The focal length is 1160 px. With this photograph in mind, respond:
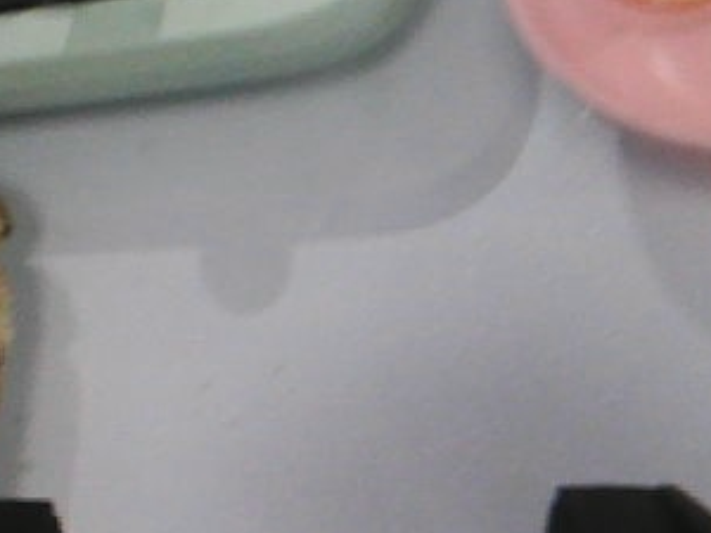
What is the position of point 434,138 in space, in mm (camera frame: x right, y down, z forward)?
(23, -38, 347)

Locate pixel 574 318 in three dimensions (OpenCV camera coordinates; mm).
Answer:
(57, 14, 312)

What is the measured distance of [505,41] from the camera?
351 millimetres

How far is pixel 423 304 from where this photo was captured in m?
0.33

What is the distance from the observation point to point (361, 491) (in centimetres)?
31.5

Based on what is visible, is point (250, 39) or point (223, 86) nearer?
point (250, 39)

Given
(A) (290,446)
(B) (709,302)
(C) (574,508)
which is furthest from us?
(A) (290,446)

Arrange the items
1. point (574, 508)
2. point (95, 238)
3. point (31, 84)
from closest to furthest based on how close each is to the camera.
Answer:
point (574, 508)
point (31, 84)
point (95, 238)

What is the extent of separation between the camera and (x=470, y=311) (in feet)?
1.06

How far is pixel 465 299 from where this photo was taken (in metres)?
0.33

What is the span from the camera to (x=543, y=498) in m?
0.30

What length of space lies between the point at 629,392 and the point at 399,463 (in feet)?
0.20

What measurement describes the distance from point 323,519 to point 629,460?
82mm

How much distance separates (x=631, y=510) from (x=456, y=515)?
204 mm

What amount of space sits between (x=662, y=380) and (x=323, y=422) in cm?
9.1

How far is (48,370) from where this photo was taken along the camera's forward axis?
36.6cm

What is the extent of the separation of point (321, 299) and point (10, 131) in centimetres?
14.3

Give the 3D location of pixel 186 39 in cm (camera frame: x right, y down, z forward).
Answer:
(-4.7, -6.3, 31.9)

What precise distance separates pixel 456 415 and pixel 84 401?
4.68 inches

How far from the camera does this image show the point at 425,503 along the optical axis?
0.31 m

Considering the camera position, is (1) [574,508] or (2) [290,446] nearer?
(1) [574,508]

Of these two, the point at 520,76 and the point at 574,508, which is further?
the point at 520,76

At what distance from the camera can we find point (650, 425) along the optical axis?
29.6 cm
